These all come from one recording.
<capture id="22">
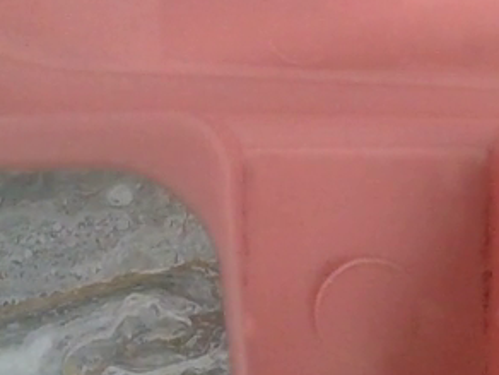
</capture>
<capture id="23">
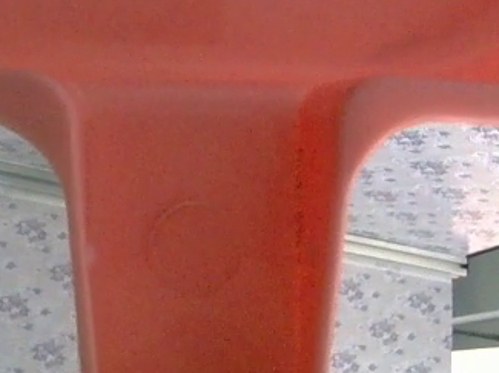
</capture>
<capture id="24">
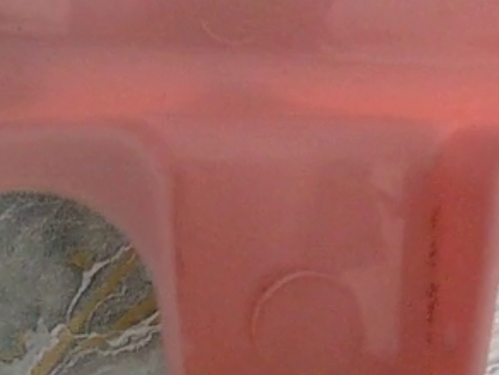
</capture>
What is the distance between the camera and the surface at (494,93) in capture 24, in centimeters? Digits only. 7.8
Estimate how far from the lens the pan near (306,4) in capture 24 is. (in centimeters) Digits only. 7.9
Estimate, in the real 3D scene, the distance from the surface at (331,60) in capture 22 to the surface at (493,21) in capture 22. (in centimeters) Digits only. 2.1
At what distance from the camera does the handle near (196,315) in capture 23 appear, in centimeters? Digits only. 5.7
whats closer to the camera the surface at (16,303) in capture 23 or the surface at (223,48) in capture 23 surface at (223,48) in capture 23
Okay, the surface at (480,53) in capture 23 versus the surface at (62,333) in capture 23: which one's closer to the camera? surface at (480,53) in capture 23
